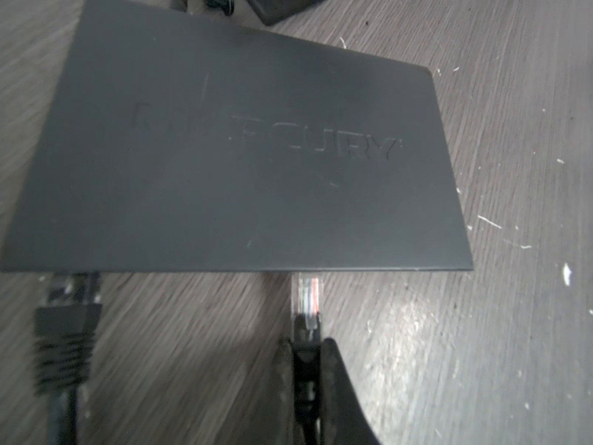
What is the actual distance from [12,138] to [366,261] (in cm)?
14.8

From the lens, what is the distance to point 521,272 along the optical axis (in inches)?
5.51

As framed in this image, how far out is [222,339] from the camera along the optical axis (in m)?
0.099

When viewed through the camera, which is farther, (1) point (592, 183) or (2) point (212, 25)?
(1) point (592, 183)

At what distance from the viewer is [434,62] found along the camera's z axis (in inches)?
6.83

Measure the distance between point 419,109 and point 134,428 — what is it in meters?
0.170

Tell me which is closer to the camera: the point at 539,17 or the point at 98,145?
the point at 98,145

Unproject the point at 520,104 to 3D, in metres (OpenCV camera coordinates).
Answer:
(0.174, -0.086, 0.183)

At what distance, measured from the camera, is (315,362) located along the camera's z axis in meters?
0.086

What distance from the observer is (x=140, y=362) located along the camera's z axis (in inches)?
3.60

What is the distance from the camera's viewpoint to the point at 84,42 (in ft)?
0.308

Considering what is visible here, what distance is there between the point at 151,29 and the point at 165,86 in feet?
0.089

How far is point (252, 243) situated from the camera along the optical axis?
88 millimetres

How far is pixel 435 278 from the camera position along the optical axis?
0.416ft

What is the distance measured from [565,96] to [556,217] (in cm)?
12.2

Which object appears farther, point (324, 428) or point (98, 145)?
point (98, 145)

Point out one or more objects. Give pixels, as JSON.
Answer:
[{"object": "plug", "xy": [306, 296]}]

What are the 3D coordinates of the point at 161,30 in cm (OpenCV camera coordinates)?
(-5.7, -7.6, 10.3)
